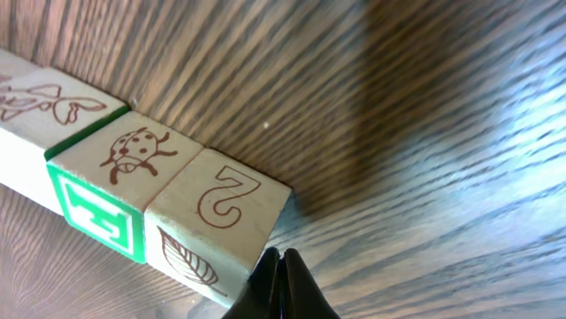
1. So that the arms' paths don't cross, which object should the right-hand arm in the image handle, the bird block near (56, 110) or the pale block near (210, 216)? Format: JSON
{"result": "the pale block"}
2. Which direction, right or left in the image, do you nudge the bird block near (56, 110) to move it nearer the pale block near (210, 216)? Format: JSON
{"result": "right"}
